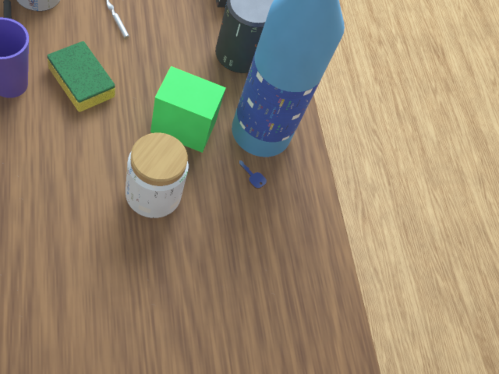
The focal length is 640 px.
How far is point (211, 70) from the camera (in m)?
0.949
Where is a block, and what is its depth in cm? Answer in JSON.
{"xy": [186, 108], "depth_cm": 80.8}
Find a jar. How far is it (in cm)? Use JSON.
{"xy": [156, 174], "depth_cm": 73.4}
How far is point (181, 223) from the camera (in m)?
0.823
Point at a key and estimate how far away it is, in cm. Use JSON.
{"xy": [254, 177], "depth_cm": 87.4}
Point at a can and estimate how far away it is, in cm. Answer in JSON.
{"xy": [241, 33], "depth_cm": 87.9}
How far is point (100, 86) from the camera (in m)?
0.862
